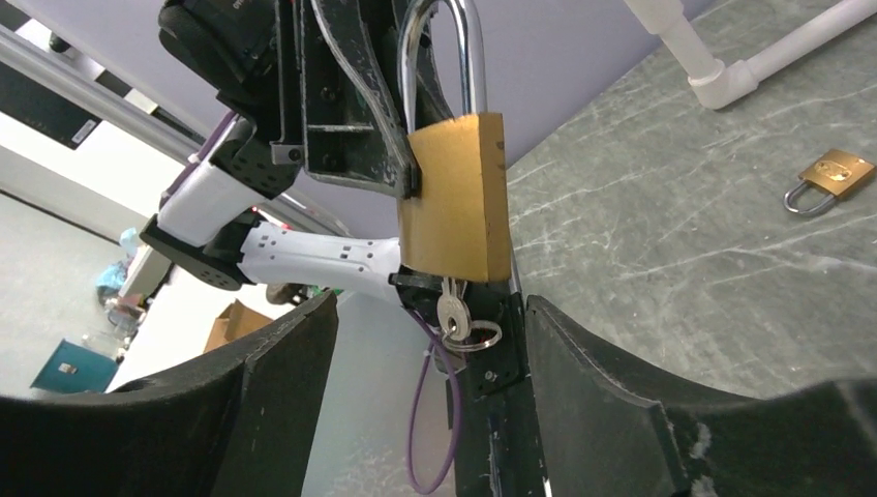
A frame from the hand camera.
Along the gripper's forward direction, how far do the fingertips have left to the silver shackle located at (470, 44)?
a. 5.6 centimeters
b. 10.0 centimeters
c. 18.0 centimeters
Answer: a.
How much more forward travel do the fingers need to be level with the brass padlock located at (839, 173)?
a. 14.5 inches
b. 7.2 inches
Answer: b.
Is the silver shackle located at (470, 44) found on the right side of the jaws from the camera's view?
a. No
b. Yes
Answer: b.
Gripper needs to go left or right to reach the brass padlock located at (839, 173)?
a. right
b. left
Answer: a.
